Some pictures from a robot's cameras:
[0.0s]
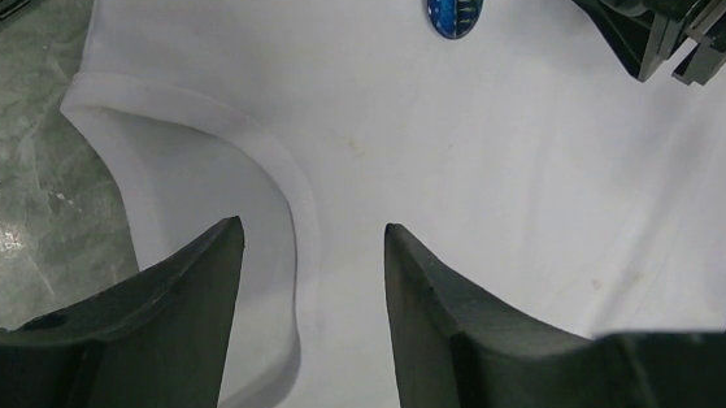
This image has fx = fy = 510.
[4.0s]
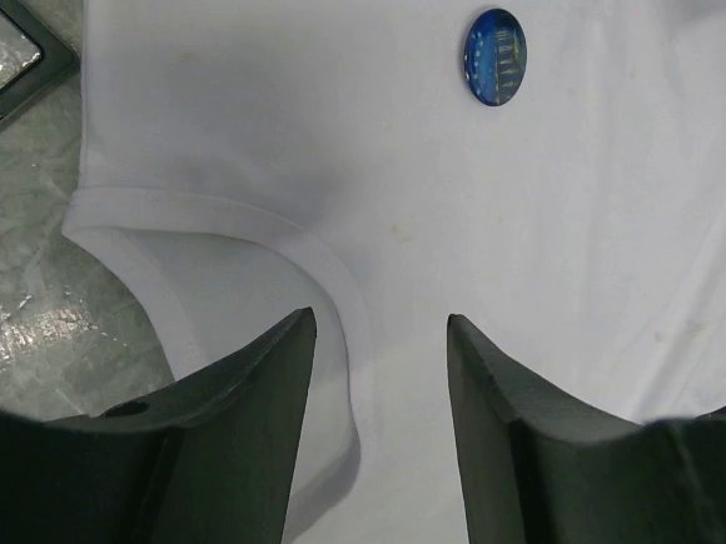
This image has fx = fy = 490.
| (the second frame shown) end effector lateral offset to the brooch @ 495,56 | 4.9 centimetres to the right. |
